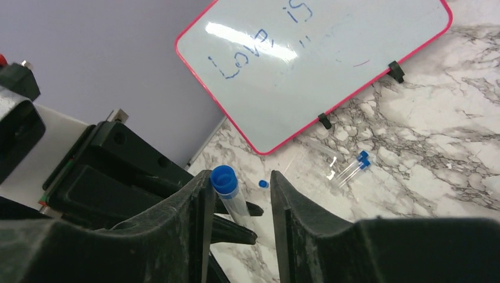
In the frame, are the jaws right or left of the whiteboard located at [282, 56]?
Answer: left
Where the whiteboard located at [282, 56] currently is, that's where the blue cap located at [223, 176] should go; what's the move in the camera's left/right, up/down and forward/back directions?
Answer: right 0.072 m / up 0.180 m / forward 0.351 m
